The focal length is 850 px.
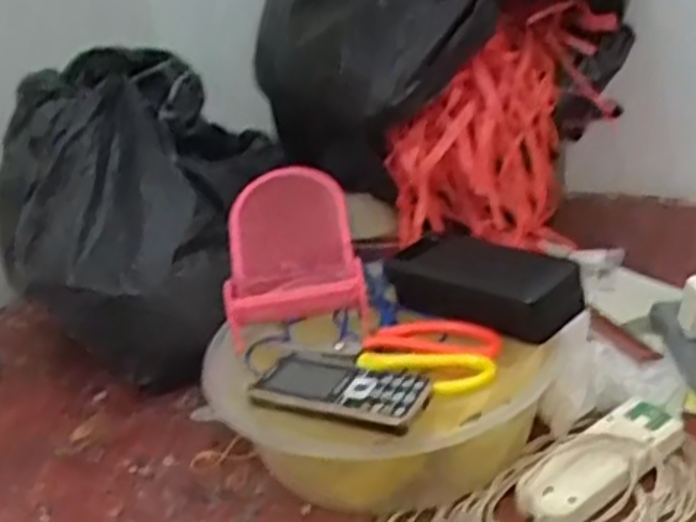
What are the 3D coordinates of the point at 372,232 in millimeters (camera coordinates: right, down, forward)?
(26, -30, 898)

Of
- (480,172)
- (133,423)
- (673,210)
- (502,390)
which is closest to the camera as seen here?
(502,390)

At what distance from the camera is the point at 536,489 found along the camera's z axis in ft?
2.017

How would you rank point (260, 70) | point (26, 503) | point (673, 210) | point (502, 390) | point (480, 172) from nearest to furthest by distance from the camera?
1. point (502, 390)
2. point (26, 503)
3. point (480, 172)
4. point (260, 70)
5. point (673, 210)

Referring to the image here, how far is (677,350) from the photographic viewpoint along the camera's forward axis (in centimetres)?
72.3

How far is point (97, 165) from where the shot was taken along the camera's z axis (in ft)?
2.629

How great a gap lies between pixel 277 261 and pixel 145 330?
0.138 meters

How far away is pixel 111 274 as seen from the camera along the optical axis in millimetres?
773

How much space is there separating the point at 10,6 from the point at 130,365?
2.317ft

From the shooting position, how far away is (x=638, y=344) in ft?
2.487

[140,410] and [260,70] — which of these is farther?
[260,70]

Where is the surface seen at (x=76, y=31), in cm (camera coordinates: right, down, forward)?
(-39.2, -33.2, 122.5)

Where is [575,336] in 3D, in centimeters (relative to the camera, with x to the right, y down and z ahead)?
(17.8, 5.9, 66.0)

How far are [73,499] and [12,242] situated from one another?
0.278 meters

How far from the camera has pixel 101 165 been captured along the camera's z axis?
0.802 meters

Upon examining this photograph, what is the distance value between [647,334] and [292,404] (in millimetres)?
354

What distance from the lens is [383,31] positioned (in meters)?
0.899

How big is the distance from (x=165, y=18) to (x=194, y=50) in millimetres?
59

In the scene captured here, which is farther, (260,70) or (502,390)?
(260,70)

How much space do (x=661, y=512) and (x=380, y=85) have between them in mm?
446

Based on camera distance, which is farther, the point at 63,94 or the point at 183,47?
the point at 183,47

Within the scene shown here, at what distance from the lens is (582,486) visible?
604mm

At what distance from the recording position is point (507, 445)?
604mm
